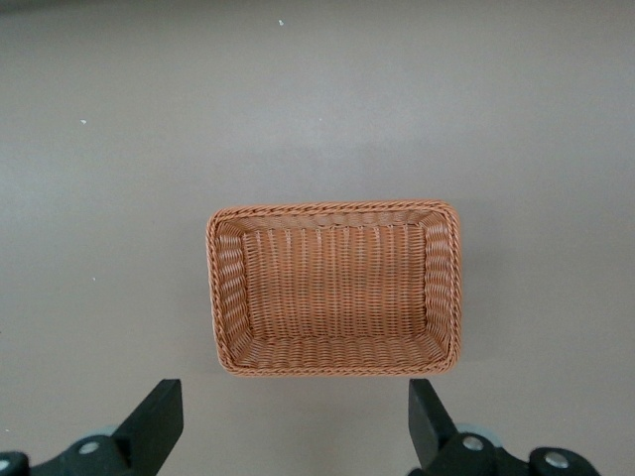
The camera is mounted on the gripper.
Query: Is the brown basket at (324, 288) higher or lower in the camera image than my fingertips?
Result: higher
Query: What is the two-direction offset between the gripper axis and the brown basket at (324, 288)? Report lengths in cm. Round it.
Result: 2 centimetres to the right, 4 centimetres down
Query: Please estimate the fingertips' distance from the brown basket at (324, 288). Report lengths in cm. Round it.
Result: 42 centimetres
